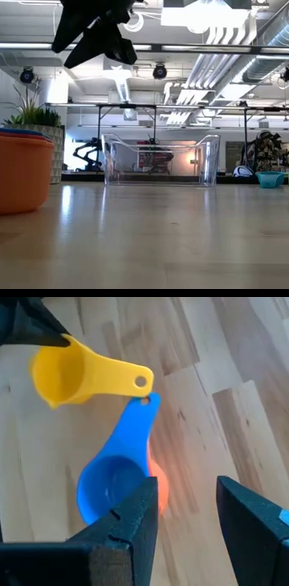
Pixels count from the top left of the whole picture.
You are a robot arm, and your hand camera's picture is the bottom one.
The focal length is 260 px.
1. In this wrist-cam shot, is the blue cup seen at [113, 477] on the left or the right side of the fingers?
left
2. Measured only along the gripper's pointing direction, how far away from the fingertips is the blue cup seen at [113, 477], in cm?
13.4
